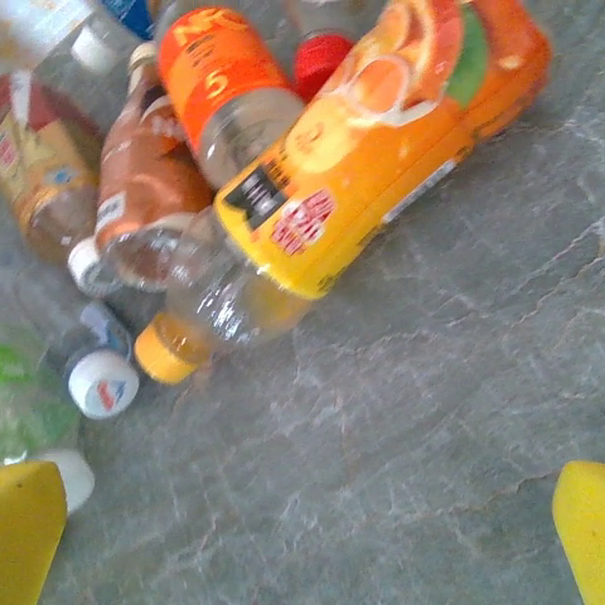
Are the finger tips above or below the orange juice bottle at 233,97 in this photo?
below
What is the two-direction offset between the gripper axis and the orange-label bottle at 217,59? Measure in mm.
42 mm left, then 73 mm up
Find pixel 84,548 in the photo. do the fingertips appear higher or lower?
higher
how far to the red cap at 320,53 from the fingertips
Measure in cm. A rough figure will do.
18 cm
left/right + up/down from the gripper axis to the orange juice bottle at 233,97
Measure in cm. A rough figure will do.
3 cm left, then 6 cm up
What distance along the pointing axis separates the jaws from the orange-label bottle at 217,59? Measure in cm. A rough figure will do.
18 cm
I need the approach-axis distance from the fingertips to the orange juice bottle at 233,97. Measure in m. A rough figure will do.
0.16 m
